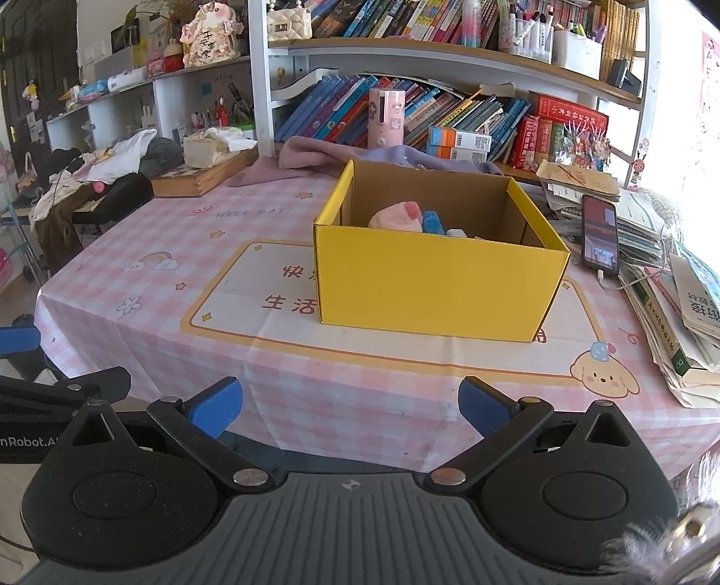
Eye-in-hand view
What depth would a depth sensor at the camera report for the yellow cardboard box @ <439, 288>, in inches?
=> 12.2 inches
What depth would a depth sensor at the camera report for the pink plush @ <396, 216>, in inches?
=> 15.7 inches
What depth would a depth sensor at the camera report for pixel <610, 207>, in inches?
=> 18.5 inches
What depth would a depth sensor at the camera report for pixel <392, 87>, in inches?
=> 27.5 inches
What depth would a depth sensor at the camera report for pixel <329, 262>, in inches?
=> 12.2 inches
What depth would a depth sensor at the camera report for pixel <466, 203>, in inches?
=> 18.0 inches
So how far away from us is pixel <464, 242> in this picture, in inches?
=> 10.8 inches
